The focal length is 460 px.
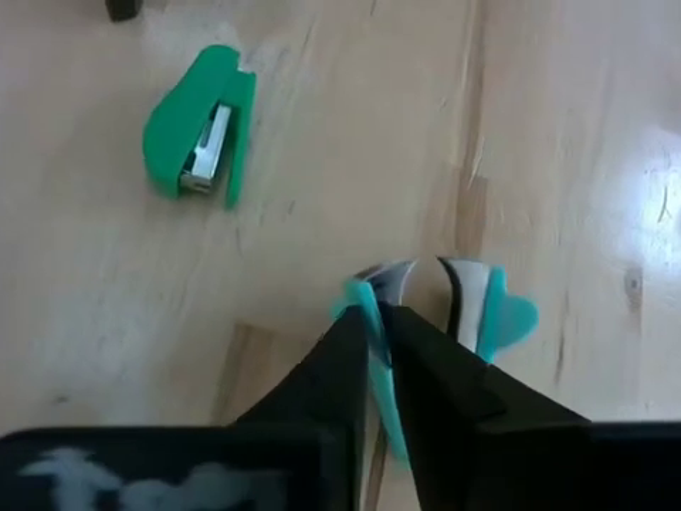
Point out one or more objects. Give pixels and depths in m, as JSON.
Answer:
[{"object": "small green stapler", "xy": [200, 129], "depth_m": 0.112}]

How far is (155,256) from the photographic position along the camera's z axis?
0.388 feet

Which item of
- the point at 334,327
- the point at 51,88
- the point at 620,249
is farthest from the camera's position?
the point at 620,249

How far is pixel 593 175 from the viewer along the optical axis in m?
0.167

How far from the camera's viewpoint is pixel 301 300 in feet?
0.415

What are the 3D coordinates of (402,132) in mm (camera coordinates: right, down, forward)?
(20, -39, 148)

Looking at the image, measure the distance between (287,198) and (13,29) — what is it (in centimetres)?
8.4

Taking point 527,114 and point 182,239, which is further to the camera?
point 527,114

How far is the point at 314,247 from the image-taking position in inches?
5.15

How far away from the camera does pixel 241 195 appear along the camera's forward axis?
0.128 metres

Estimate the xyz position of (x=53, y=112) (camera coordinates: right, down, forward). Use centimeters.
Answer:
(-7.4, -3.7, 11.9)

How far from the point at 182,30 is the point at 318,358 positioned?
4.28 inches

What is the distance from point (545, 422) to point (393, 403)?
0.216 feet

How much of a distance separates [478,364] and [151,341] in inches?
3.12

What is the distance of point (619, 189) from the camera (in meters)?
0.169

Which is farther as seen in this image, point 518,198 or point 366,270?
point 518,198

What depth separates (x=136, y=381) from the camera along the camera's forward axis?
0.364 feet

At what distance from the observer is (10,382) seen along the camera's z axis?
0.104m
